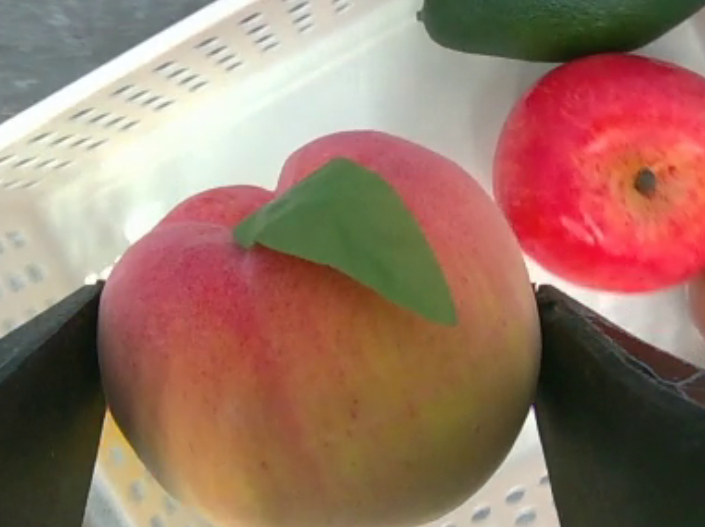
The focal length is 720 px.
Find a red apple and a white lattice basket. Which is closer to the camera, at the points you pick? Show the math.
Red apple: pixel (628, 174), depth ≈ 21.6 cm
White lattice basket: pixel (319, 49), depth ≈ 28.4 cm
Comparison: 21.6 < 28.4
Closer to the camera: red apple
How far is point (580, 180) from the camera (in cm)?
21.7
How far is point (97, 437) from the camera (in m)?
0.132
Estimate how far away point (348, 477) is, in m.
0.102
